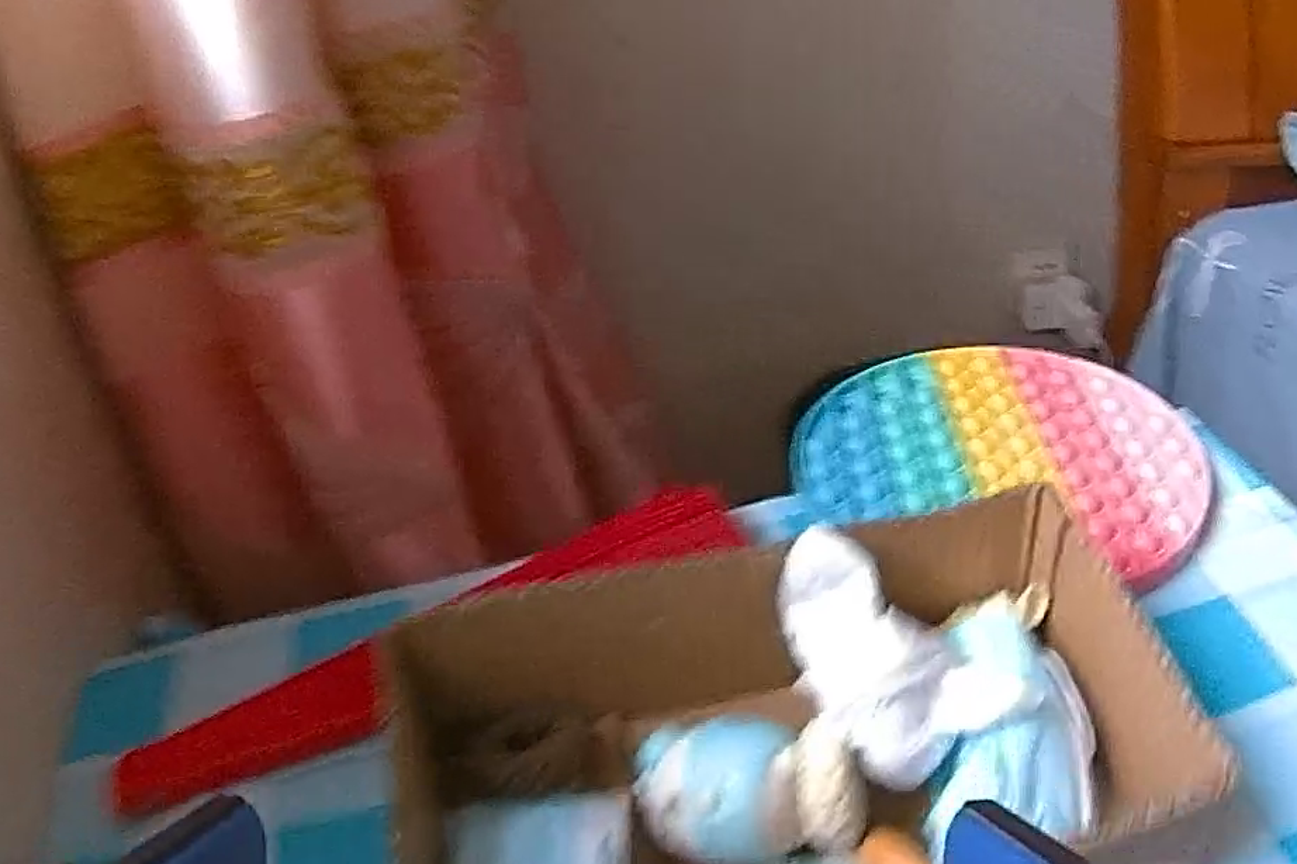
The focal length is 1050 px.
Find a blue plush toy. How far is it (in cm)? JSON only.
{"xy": [729, 792], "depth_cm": 29.1}
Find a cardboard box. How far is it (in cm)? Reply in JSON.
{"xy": [682, 639], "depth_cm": 34.9}
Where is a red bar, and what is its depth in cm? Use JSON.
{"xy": [322, 709], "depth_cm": 39.2}
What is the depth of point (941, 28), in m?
0.96
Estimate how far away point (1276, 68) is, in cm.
82.6
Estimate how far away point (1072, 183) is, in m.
1.08
